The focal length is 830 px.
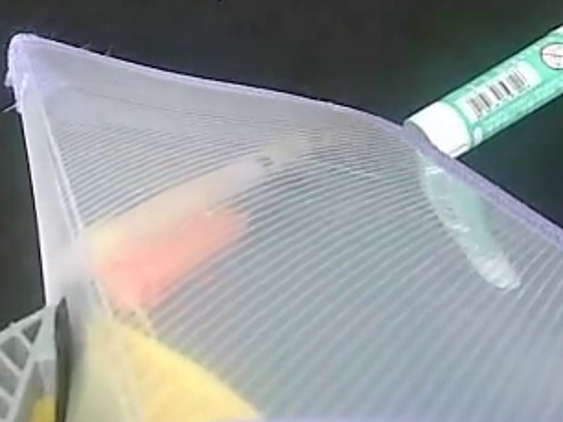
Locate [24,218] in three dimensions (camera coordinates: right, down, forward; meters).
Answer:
(-0.085, 0.003, 0.271)

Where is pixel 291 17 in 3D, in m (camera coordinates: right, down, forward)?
(0.003, -0.066, 0.289)

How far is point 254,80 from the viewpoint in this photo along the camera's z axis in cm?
28.8

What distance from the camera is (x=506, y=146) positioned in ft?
1.024

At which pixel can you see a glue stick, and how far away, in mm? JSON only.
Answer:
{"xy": [525, 74], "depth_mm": 308}

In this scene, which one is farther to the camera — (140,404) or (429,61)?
(429,61)

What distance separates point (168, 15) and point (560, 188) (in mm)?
152

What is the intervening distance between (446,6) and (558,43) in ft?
0.137

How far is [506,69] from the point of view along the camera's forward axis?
30.6cm

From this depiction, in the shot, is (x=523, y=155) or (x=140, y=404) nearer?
(x=140, y=404)

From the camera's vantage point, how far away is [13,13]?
26.6 centimetres

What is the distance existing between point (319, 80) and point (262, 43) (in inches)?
0.93

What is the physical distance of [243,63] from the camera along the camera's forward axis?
0.939 feet

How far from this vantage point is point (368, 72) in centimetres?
29.8

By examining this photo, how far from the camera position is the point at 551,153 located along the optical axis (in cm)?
31.6

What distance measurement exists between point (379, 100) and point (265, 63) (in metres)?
0.042

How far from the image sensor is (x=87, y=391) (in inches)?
4.50
